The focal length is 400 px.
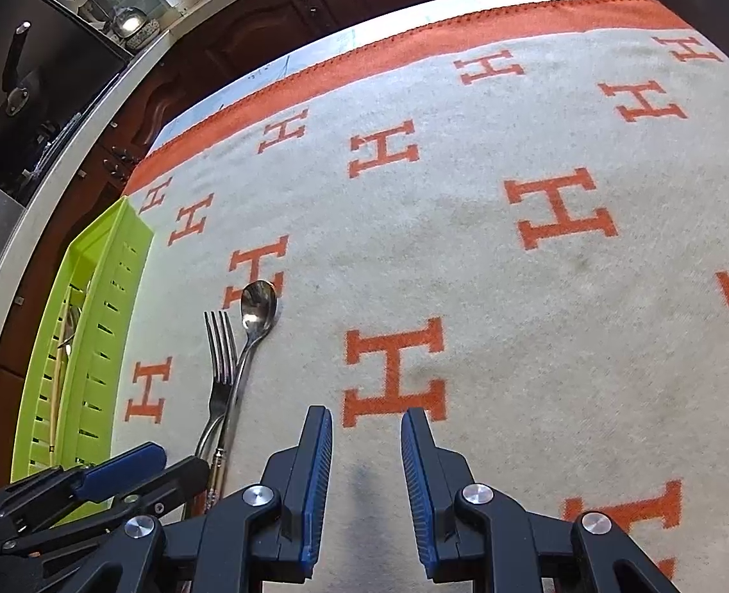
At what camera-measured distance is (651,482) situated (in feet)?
0.328

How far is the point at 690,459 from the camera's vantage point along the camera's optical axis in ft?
0.315

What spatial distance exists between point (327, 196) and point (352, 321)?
9.4cm

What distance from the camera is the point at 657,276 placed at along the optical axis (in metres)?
0.133

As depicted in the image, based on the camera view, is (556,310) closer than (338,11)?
Yes

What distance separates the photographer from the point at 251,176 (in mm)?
299

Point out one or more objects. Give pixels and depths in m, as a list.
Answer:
- fork (220, 359): 0.214 m

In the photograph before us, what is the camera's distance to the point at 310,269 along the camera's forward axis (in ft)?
0.712

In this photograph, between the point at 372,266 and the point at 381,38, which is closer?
the point at 372,266

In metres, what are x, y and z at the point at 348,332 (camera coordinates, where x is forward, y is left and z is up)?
(0.186, 0.008, -0.017)

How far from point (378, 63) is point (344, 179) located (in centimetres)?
15.6

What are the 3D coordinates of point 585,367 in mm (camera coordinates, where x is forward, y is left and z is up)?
(132, -85, -26)

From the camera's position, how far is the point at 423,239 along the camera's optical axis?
0.194 metres

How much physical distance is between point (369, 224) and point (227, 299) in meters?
0.100

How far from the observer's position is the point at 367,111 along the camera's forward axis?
276 millimetres

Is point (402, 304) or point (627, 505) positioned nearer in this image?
point (627, 505)

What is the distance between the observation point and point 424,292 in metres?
0.179

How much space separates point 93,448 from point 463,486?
257 mm
